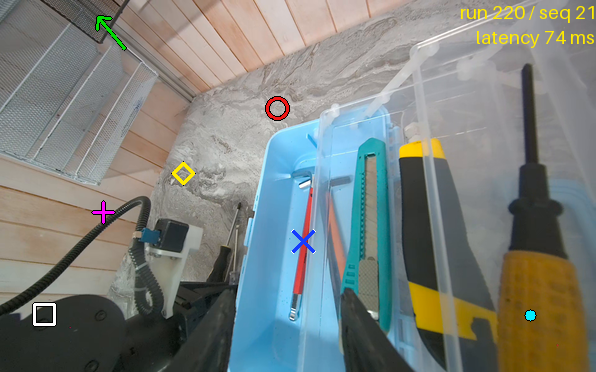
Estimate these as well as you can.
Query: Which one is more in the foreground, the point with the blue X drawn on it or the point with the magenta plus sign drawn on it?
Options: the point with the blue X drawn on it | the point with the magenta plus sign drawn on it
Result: the point with the blue X drawn on it
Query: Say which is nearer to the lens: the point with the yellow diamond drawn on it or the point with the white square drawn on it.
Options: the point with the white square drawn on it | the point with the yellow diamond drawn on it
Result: the point with the white square drawn on it
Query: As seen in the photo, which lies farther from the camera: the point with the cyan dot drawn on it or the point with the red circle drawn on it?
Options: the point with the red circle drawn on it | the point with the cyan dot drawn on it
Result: the point with the red circle drawn on it
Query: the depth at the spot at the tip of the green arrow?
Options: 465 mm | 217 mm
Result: 465 mm
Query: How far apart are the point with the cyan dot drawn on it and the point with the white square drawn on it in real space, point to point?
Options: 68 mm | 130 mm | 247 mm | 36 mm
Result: 247 mm
